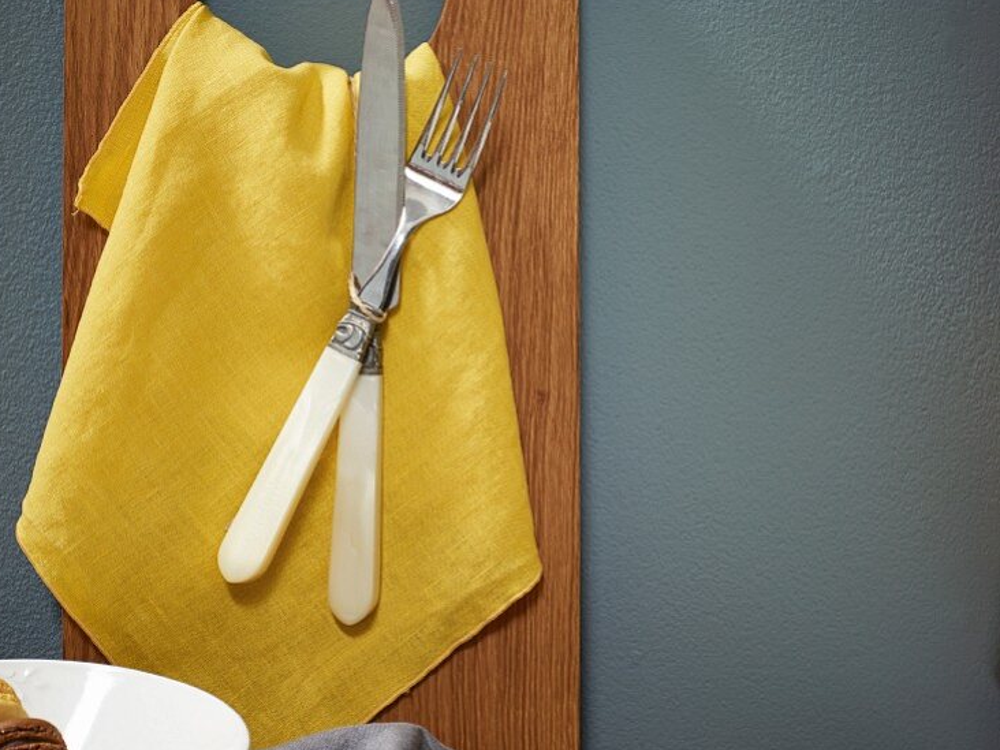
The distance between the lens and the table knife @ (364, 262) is 30in.
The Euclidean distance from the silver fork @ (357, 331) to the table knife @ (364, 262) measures 1in.
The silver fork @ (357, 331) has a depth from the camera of 30in.
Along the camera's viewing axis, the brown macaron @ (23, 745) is 24in out.
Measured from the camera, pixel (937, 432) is 32in away.
